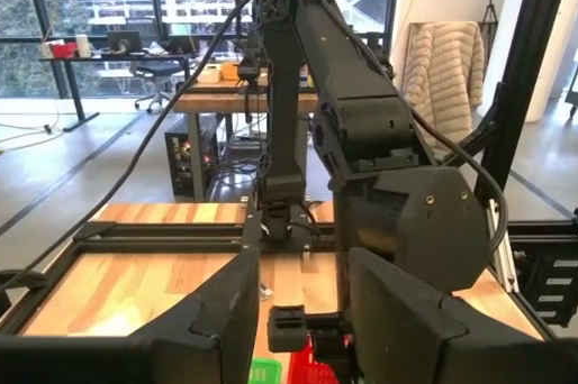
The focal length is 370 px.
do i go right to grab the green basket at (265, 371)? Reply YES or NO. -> NO
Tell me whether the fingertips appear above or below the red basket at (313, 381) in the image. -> above
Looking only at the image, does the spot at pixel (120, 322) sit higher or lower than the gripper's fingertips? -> lower
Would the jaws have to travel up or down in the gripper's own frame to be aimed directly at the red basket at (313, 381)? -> down
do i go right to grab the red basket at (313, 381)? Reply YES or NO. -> YES
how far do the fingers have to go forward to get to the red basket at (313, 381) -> 20.3 cm
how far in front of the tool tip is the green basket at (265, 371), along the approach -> 21.2 cm
